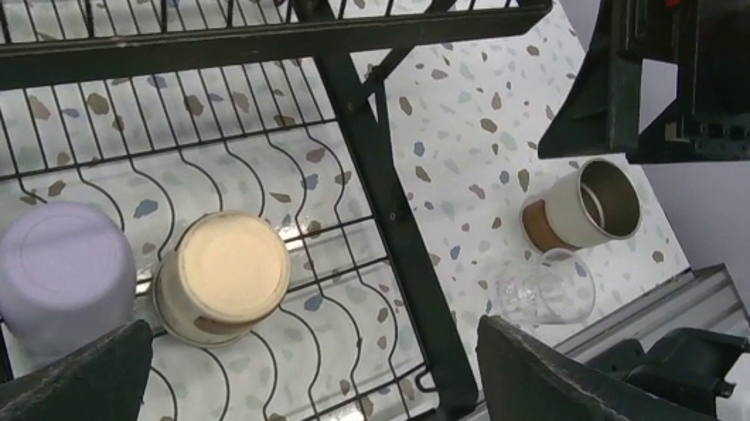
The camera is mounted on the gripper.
Query: Pulling the tan cup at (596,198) to centre it in the picture: is the trailing edge its left or right side?
Result: Right
Query: Assuming grippers parked at each side edge of the image and the closer one picks things up, will the right gripper pick up the tan cup?
Result: Yes
